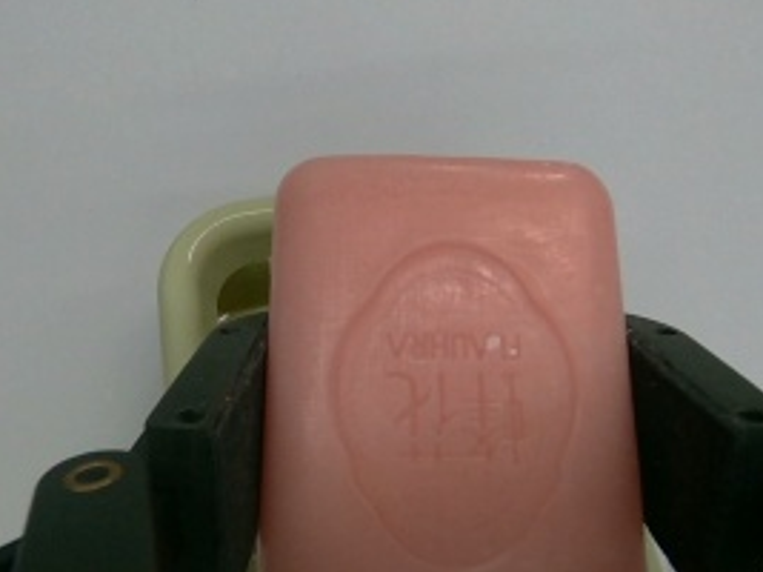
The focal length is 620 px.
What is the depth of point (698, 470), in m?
0.069
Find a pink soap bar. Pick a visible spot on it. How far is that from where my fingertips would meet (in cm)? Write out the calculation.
Where the fingertips would meet: pixel (430, 359), depth ≈ 11.2 cm
Pink soap bar: pixel (452, 521), depth ≈ 6.9 cm
Ahead = object depth - fingertip depth = 6.9 - 11.2 = -4.3 cm
Right of the fingertips ≈ -0.2 cm
Down from the fingertips ≈ 1.6 cm
Straight-line distance = √(ahead² + right² + down²) = √((-4.3)² + (-0.2)² + 1.6²) = 4.6 cm
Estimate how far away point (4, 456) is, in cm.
14.4
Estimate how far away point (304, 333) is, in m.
0.075
